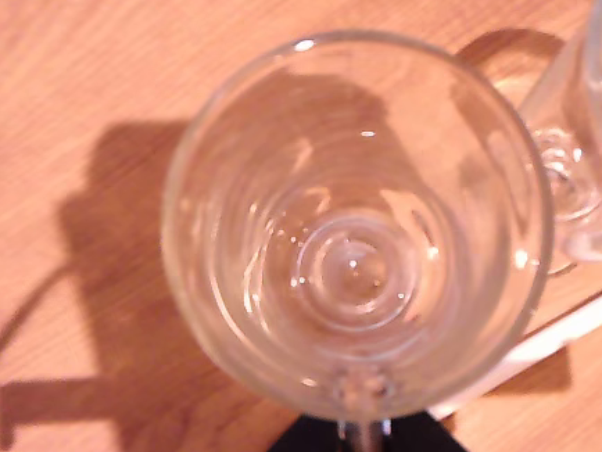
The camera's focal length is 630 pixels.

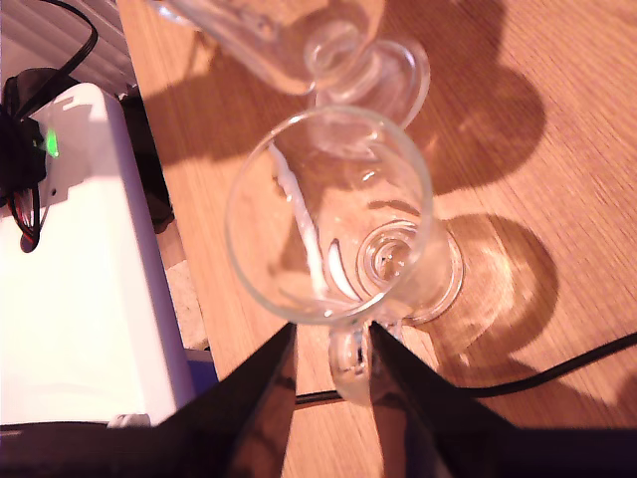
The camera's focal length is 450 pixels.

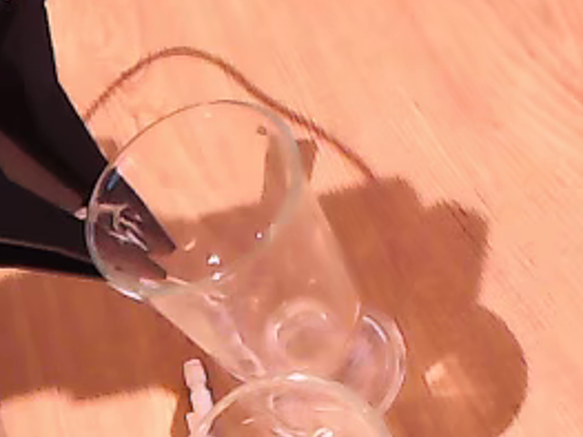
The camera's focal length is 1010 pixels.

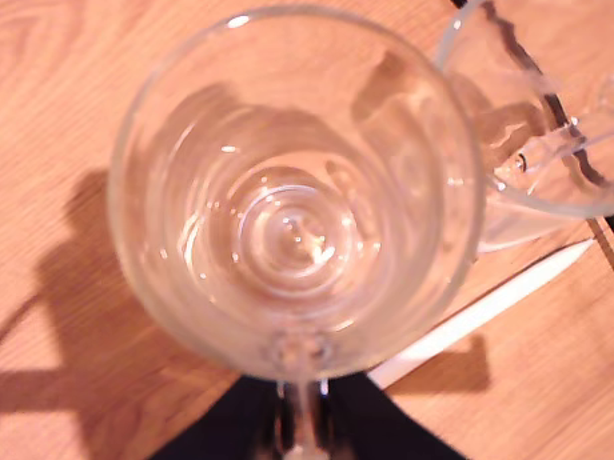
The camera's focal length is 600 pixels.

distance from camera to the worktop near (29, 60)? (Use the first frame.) approx. 228 millimetres
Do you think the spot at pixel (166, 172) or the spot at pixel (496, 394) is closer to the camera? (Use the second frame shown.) the spot at pixel (496, 394)
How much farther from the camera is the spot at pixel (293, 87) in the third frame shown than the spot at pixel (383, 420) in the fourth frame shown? 364 millimetres
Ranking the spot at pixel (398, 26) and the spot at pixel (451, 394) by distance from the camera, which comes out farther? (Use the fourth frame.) the spot at pixel (398, 26)
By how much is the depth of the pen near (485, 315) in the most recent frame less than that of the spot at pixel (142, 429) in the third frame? 160 millimetres
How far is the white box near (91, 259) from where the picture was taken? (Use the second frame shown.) approx. 306 millimetres
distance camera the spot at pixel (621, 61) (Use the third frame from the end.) approx. 210 millimetres
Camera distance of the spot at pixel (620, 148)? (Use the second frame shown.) approx. 202 millimetres
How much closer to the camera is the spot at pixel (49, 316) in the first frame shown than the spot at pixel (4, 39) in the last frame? 43 millimetres
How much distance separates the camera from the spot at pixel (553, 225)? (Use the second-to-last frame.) approx. 393 millimetres
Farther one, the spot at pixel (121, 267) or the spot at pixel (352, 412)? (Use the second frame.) the spot at pixel (121, 267)
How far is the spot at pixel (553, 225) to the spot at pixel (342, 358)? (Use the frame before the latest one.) approx. 110 millimetres
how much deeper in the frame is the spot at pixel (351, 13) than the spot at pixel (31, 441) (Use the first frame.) approx. 31 millimetres
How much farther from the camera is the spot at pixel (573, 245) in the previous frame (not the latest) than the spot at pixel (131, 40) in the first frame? 156 millimetres
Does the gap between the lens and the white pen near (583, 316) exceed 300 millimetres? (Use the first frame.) no
